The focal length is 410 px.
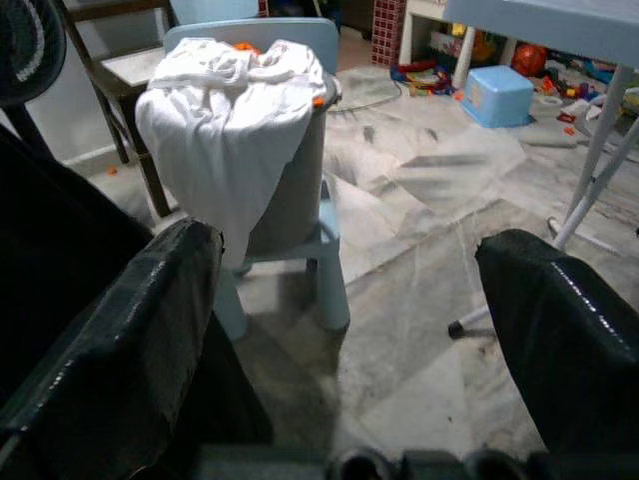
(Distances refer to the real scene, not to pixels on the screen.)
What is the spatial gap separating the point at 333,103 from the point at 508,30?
285mm

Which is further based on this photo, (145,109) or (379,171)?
(379,171)

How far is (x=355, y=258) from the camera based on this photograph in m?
1.186

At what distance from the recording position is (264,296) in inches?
42.88

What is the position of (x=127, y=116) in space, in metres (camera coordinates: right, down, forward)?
(-0.514, -0.323, 1.095)

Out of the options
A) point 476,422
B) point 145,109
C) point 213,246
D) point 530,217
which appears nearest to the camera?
point 213,246

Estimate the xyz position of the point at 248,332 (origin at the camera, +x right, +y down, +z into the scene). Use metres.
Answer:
(-0.174, 0.235, 1.007)

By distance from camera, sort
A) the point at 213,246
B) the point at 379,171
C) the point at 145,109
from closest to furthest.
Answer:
the point at 213,246 → the point at 145,109 → the point at 379,171

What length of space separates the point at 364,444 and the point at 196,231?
2.746ft

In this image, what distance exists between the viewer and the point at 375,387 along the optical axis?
2.927 ft

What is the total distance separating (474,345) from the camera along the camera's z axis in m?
0.963

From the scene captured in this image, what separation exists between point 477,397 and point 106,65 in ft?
4.467

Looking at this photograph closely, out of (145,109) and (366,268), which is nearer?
(145,109)

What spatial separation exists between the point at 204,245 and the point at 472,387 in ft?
3.062

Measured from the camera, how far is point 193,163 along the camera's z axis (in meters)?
0.603

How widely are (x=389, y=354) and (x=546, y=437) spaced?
91.4cm

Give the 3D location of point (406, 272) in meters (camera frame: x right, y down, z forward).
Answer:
(0.245, 0.099, 1.141)

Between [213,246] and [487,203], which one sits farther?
[487,203]

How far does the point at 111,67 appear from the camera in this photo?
1.225 m

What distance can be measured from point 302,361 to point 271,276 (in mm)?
281

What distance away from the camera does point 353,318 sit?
1028 mm

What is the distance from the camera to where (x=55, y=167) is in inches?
8.93

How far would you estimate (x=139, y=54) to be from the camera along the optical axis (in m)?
1.311
